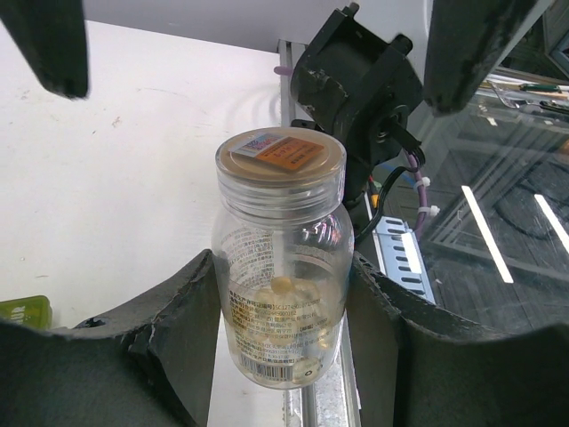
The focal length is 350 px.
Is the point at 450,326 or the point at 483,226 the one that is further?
the point at 483,226

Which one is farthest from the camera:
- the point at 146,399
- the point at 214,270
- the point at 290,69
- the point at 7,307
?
the point at 290,69

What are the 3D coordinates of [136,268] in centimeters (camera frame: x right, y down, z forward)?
(-10.8, 3.7, 25.2)

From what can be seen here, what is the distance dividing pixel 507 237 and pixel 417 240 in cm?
10.6

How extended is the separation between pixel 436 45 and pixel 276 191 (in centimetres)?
5.4

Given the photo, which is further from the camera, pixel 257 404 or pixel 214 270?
pixel 257 404

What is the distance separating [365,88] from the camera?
214 mm

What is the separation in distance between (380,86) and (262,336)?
0.16 meters

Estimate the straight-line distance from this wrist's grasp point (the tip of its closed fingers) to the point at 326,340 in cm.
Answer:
3.8

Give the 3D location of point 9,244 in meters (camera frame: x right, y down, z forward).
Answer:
(-0.196, 0.019, 0.245)

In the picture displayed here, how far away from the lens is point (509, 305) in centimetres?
29.9

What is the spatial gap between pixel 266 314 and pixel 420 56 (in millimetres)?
185

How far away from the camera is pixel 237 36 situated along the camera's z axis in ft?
1.73

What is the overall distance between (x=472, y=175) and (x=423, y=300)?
0.37 metres

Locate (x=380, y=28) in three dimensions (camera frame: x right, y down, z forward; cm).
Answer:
(6.0, -11.9, 21.9)

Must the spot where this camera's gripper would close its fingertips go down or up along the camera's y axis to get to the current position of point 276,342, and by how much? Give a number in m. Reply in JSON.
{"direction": "down", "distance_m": 0.025}

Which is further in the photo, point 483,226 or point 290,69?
point 290,69

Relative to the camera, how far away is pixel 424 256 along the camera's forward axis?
1.037ft

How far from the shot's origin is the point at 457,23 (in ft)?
0.25

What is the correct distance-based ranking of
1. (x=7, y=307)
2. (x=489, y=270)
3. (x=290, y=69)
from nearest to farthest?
(x=7, y=307) → (x=489, y=270) → (x=290, y=69)

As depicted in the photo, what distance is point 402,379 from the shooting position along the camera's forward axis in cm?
7.1

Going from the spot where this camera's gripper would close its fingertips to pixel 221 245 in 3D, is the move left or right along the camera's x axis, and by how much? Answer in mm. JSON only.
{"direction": "left", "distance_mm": 20}

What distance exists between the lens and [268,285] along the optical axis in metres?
0.11

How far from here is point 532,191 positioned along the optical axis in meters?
0.41

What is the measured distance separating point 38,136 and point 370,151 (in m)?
0.29

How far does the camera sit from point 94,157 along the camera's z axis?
31.1 cm

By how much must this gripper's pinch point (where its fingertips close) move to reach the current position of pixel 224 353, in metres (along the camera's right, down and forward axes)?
(-0.040, 0.071, 0.078)
